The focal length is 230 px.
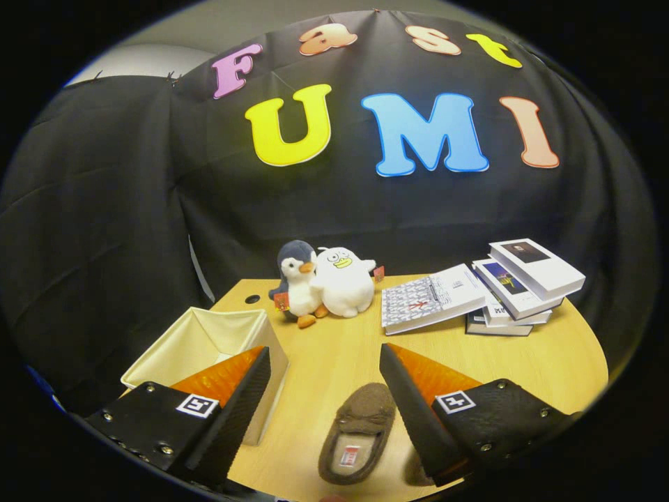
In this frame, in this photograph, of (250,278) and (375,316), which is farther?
(250,278)

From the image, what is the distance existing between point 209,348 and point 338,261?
1.299 ft

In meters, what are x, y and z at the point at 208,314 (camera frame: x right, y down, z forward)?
(-0.241, 0.138, 0.374)

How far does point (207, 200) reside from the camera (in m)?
0.822

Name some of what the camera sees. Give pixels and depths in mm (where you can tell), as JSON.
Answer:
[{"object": "penguin", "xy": [297, 282], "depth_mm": 556}, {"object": "white duck", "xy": [345, 280], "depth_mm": 553}, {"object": "brown fuzzy slipper", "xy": [358, 432]}, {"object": "wooden table", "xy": [534, 362]}, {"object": "cream fabric storage box", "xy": [205, 341], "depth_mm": 396}, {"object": "patterned book", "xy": [430, 300], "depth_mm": 493}]

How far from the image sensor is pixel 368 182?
651 mm

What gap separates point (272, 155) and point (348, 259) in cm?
46.7

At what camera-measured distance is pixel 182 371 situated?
317mm

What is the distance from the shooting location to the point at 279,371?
1.277ft

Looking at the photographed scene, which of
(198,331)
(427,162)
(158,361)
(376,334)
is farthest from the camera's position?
(427,162)

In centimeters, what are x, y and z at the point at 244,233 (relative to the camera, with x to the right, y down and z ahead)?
(-34.9, -8.2, 84.6)

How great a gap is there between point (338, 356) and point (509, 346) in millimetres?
385

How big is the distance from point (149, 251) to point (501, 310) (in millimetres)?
1169

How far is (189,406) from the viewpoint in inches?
2.19

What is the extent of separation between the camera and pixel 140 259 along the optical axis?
2.187 ft

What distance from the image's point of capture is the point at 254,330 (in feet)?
1.082

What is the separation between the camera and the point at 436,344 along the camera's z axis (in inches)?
16.52

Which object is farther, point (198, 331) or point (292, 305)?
point (292, 305)
